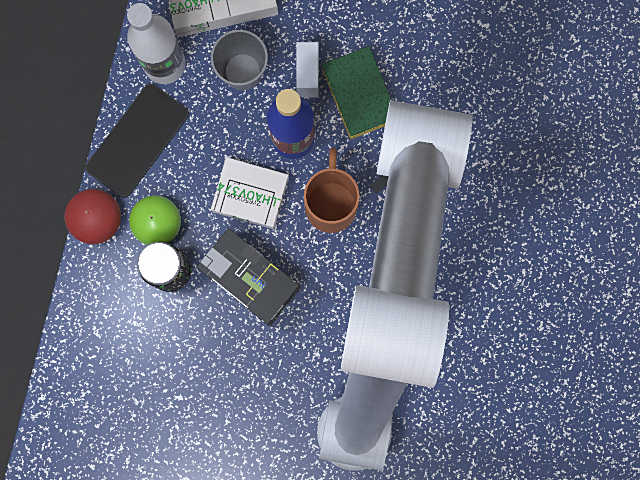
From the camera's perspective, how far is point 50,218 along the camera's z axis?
260.2 centimetres

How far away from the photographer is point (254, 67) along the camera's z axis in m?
1.678

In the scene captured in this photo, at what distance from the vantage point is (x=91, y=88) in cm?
263.3

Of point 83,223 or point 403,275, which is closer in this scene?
point 403,275

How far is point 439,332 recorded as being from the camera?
100.6 centimetres

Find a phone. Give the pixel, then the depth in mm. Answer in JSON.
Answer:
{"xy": [137, 140], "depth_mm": 1663}

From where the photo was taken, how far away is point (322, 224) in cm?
157.6

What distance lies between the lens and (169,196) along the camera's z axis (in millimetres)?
1662

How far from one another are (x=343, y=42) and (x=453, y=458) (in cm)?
60.0

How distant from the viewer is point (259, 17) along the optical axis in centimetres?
168.2

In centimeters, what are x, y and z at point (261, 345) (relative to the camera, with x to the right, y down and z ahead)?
(-8.1, 14.5, 163.9)

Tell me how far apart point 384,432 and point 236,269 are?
0.950 feet

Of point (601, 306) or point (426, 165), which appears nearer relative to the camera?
point (426, 165)

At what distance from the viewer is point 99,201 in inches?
62.85

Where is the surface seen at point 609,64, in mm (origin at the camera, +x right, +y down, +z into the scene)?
(409, -248, 1681)

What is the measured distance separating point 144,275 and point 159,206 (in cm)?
11.4

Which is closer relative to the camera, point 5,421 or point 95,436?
point 95,436

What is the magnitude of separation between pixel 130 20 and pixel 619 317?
0.770m

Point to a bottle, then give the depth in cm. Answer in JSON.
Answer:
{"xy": [155, 45], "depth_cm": 152.0}
